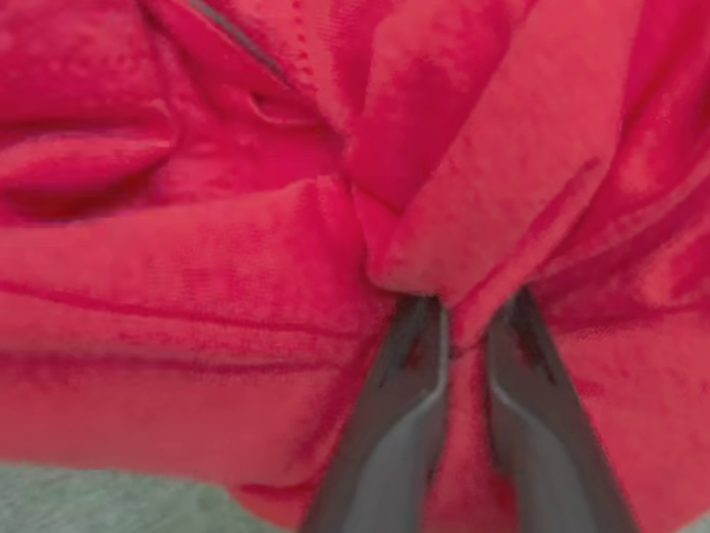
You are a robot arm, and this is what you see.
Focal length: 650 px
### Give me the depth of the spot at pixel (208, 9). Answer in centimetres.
10.7 centimetres

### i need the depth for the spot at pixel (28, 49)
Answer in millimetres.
100 millimetres

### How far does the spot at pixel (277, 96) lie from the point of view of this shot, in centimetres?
10.6 centimetres

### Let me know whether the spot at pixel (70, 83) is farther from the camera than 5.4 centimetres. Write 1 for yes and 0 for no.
1

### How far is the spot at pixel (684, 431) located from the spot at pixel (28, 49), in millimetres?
118 millimetres

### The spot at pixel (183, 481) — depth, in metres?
0.110 metres

